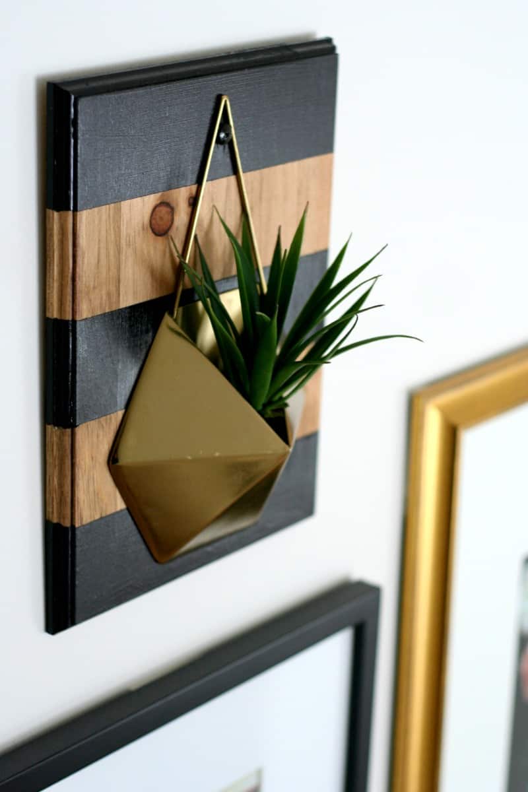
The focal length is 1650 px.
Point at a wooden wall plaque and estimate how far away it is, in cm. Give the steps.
Location: (135, 276)
Endpoints: (74, 623), (221, 58)
Apparent span = √((221 − 74)² + (623 − 58)²) = 584 px
Real span ≈ 30.2 cm
Depth = focal length × real span ÷ apparent span = 1650 × 30.2 ÷ 584 = 85.3 cm
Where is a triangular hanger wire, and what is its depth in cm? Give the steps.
Location: (199, 197)
Endpoints: (174, 317), (228, 96)
Apparent span = √((228 − 174)² + (317 − 96)²) = 228 px
Real span ≈ 11.8 cm
Depth = focal length × real span ÷ apparent span = 1650 × 11.8 ÷ 228 = 85.4 cm
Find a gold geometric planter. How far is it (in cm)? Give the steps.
Location: (195, 450)
Endpoints: (171, 317), (202, 542)
Apparent span = √((202 − 171)² + (542 − 317)²) = 227 px
Real span ≈ 12.0 cm
Depth = focal length × real span ÷ apparent span = 1650 × 12.0 ÷ 227 = 87.2 cm
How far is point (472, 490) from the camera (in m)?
1.141
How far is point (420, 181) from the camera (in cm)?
103.4
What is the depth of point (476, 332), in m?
1.129
